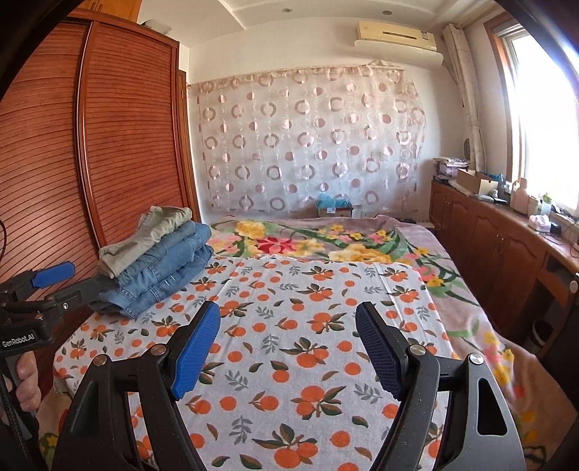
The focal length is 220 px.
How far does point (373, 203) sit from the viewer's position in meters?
2.07

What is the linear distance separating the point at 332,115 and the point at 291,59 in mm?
720

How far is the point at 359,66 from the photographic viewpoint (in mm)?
1517

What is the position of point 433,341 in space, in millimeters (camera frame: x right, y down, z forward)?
(249, 161, 298)

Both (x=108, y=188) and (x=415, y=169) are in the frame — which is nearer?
(x=108, y=188)

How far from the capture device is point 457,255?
1425mm

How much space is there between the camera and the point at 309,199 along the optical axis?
220.0cm

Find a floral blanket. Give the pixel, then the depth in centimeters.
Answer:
[326, 239], 127.4 centimeters

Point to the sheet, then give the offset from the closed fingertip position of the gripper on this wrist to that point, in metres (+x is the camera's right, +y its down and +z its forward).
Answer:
[290,355], offset (0.003, 0.132, 0.191)

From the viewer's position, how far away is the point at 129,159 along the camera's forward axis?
82.6 centimetres

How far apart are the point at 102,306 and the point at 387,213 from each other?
226.9 centimetres

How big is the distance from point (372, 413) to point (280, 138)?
2159 mm

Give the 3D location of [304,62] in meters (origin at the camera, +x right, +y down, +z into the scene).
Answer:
(0.159, -1.757, 1.598)

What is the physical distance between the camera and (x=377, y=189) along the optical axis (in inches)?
79.27

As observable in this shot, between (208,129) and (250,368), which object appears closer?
(250,368)

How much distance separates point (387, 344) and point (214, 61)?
2.69 metres

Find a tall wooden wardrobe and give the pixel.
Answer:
(91, 145)

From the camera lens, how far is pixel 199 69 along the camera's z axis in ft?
5.65

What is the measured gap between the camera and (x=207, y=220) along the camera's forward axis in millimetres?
2492

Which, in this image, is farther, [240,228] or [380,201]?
[380,201]
